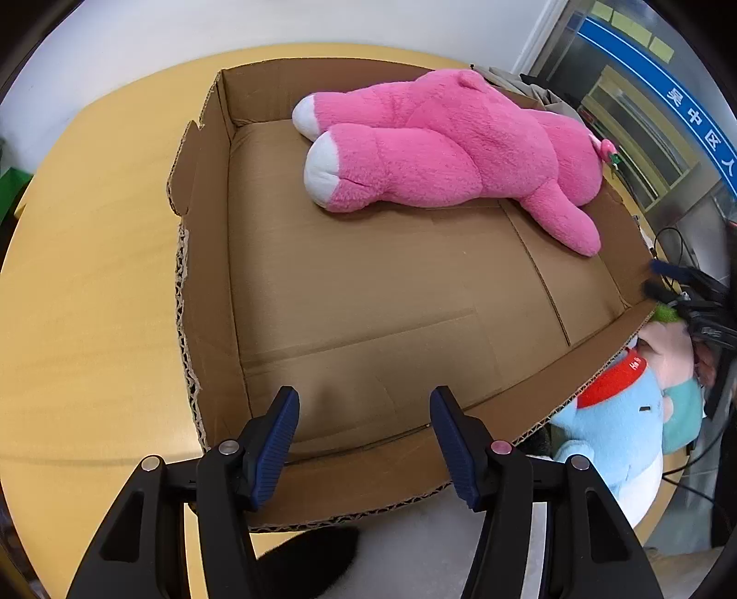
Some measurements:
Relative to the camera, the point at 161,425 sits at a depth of 5.7 inches.
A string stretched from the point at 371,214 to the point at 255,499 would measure 7.5 inches.
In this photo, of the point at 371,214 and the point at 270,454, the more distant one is the point at 371,214.
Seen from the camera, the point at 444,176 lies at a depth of 6.8 inches.
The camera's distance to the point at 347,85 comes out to 8.0 inches.
